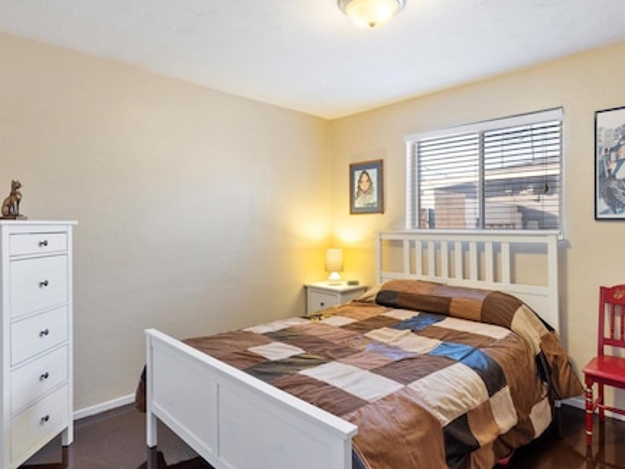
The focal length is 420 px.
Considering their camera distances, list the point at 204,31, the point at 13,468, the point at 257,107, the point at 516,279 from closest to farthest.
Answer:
the point at 13,468, the point at 204,31, the point at 516,279, the point at 257,107

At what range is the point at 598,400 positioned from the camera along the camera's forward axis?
2.43 m

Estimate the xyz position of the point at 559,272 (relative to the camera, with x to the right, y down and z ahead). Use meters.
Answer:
(1.76, 0.27, 2.82)

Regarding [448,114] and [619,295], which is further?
[448,114]

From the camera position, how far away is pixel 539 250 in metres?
2.89

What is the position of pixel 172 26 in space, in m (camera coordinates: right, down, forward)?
(-0.81, -1.22, 2.49)

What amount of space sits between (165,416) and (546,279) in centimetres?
261

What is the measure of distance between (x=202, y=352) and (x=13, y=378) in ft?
2.91

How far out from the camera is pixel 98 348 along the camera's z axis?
304cm

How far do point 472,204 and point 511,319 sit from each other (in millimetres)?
1152

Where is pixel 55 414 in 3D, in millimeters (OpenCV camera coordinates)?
(-1425, 1007, 2490)

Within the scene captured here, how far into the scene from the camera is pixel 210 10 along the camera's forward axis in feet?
7.52

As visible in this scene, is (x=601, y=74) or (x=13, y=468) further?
(x=601, y=74)

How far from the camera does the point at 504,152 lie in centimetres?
319

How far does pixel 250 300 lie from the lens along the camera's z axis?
12.7 ft

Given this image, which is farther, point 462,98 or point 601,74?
point 462,98

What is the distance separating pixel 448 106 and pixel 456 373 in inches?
94.1

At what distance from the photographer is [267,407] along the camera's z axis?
1.65 metres

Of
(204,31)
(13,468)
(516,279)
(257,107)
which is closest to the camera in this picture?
(13,468)

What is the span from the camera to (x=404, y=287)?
10.7 ft

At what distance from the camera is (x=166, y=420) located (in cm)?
239

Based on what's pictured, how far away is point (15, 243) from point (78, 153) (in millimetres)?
958

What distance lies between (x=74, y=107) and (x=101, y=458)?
2.18m
